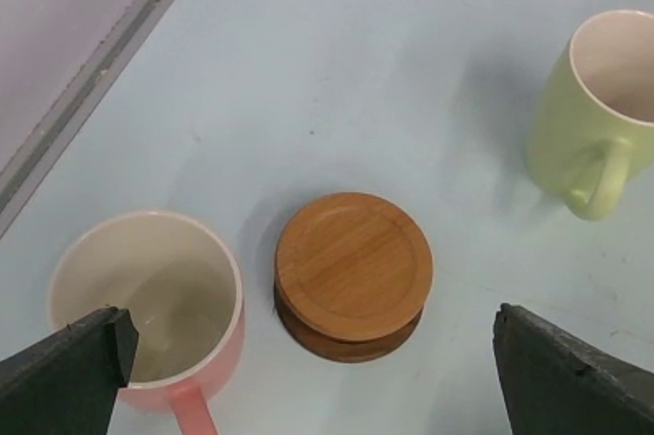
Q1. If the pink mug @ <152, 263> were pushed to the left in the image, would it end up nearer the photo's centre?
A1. no

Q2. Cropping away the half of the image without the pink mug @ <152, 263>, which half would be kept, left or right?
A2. left

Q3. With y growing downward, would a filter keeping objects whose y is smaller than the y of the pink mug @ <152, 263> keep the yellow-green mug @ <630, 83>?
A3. yes

